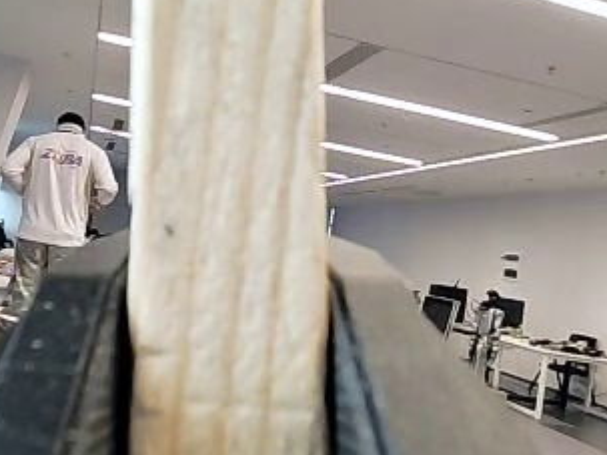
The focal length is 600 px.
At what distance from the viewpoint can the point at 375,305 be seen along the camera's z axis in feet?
0.235

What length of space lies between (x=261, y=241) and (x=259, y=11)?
2.9 cm

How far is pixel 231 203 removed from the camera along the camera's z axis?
7.0cm

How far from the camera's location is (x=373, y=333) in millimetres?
67

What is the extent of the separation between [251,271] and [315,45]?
0.096 ft

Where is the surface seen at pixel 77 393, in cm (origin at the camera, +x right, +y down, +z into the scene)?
(-2.2, 1.6, 5.6)

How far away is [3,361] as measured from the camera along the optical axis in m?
0.058

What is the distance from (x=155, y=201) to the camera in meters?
0.068

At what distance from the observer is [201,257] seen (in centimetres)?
6.8

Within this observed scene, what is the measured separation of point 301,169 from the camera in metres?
0.072

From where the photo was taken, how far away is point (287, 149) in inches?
2.85

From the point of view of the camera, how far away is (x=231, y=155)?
0.071 m

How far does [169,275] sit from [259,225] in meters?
0.012

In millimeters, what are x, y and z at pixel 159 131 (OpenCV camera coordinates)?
(-17, -11, 70)

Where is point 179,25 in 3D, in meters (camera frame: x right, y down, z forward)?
(-0.015, -0.025, 0.073)
